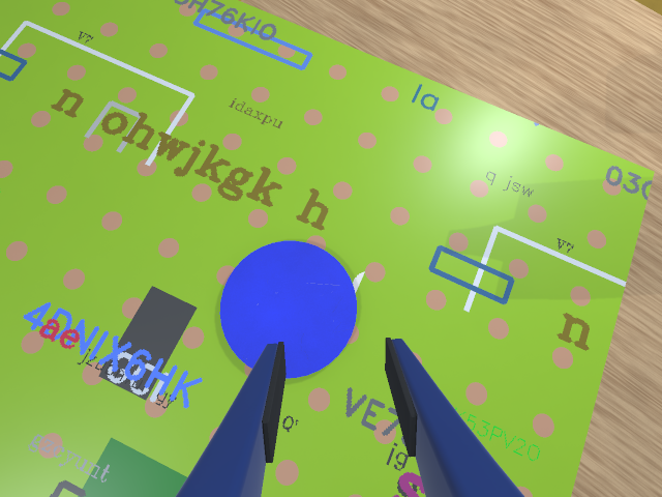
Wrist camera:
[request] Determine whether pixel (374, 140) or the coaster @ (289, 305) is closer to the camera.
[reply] the coaster @ (289, 305)
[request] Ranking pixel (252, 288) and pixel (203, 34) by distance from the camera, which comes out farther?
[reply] pixel (203, 34)
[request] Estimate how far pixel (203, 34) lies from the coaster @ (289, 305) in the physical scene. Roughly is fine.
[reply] 23cm
